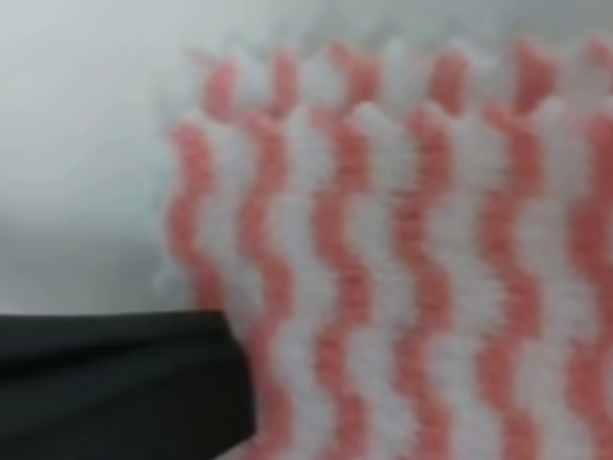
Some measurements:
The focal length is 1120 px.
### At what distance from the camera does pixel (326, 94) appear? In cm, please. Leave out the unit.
19.2

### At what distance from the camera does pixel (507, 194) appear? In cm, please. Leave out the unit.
17.6

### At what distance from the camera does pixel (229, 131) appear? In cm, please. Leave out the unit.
19.9

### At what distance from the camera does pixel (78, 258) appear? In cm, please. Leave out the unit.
21.7

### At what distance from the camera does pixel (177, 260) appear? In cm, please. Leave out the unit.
20.2

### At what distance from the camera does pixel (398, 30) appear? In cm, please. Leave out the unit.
19.1

